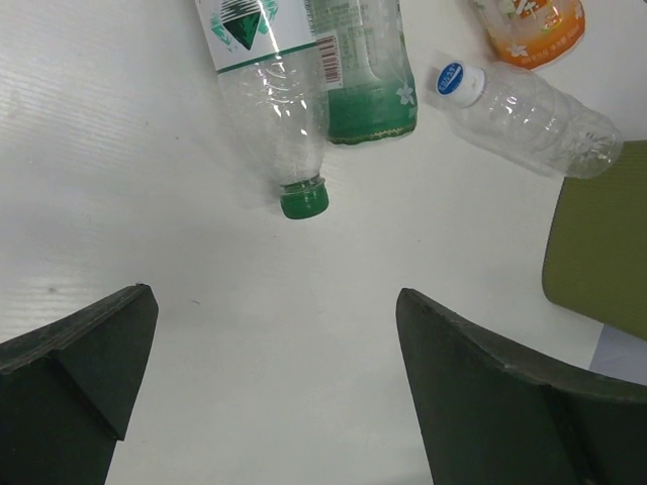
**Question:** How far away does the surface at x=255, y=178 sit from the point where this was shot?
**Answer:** 0.308 m

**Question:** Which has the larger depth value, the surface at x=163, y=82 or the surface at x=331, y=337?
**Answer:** The surface at x=331, y=337

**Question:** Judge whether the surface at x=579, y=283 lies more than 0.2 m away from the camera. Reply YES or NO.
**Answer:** YES

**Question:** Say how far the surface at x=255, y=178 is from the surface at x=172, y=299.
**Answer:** 0.102 m

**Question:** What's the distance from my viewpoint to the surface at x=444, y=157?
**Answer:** 0.406 m

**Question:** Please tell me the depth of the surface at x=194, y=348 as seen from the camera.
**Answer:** 0.311 m

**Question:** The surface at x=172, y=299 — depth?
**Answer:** 0.295 m

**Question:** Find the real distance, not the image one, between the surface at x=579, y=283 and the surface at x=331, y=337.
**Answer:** 0.301 m

